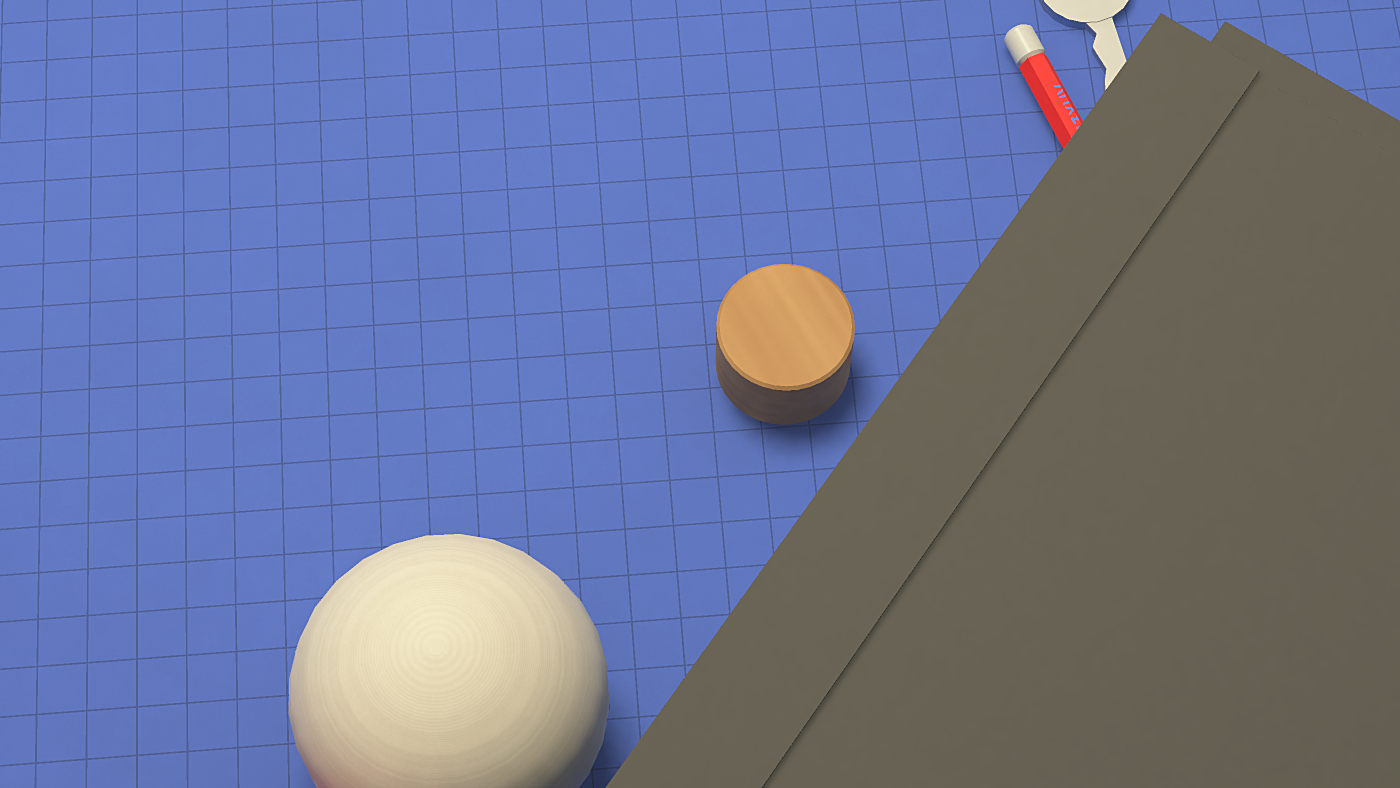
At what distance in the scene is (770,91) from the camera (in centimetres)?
65.6

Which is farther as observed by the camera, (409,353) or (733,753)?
(409,353)

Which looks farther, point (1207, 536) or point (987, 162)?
point (987, 162)

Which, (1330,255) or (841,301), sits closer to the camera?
(1330,255)

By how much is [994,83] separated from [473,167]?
12.8 centimetres

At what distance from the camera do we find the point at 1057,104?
2.123ft

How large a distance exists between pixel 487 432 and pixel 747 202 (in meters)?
0.085

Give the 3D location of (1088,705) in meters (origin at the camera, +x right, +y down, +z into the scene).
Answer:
(0.039, 0.031, 0.270)

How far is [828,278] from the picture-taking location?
613 millimetres

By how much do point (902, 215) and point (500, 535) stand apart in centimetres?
12.4

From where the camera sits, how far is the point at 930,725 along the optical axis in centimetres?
26.9

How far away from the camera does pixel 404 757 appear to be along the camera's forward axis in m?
0.531

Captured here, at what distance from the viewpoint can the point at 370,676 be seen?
0.533 metres

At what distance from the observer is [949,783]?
267 millimetres

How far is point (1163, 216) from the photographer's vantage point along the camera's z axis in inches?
11.46

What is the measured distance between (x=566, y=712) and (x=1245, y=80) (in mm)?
278

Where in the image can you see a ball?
[449,673]

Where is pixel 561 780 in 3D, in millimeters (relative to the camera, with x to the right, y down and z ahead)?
(-28, 78, 546)
